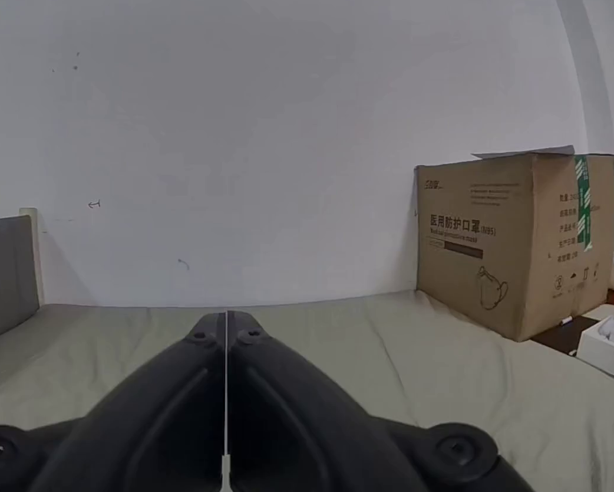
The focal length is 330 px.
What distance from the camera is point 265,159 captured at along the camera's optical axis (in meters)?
1.164

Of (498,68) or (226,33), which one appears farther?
(498,68)

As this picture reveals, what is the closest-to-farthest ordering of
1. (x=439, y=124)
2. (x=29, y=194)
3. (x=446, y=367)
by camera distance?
(x=446, y=367) → (x=29, y=194) → (x=439, y=124)

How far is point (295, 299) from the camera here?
4.178 feet

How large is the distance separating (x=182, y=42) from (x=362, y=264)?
3.602 feet

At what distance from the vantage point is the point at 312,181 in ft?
4.001

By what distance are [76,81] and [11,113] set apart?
32.4cm

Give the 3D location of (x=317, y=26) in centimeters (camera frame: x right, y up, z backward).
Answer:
(8.1, 84.8, -113.2)

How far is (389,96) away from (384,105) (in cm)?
4.6

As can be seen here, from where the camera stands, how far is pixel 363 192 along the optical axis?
127.7 centimetres

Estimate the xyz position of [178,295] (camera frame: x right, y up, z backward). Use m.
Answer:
(-0.458, -0.192, -1.162)

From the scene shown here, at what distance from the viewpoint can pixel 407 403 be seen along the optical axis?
62.6 centimetres

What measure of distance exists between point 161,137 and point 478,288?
1.186 metres

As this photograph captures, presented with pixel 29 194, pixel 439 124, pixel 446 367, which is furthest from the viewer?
pixel 439 124

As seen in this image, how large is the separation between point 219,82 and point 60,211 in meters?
0.778

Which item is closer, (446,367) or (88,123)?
(446,367)

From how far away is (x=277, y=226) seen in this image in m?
1.213

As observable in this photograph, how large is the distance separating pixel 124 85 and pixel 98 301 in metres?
0.834

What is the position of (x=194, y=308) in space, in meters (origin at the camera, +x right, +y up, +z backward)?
(-0.395, -0.235, -1.159)

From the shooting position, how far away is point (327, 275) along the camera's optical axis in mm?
1291

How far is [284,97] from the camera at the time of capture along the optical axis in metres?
1.145

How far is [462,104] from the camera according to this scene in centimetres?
132.8

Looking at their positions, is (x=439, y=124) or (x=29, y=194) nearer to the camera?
(x=29, y=194)
